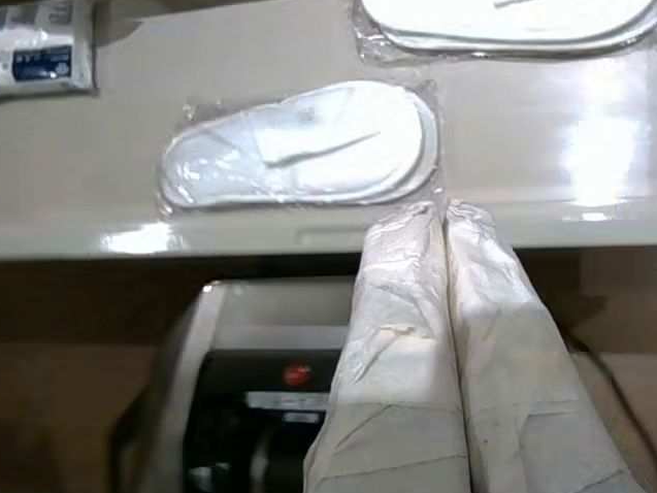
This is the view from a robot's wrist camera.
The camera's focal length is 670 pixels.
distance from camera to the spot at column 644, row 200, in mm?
It's roughly 559 mm from the lens.
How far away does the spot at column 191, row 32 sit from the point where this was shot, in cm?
That's 72.6 cm.
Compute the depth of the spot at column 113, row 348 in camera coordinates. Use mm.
Around 1209 mm.
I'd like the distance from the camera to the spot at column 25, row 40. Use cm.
Looks like 74.7 cm.
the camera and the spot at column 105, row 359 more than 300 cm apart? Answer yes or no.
No.
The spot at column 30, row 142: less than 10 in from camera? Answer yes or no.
No.
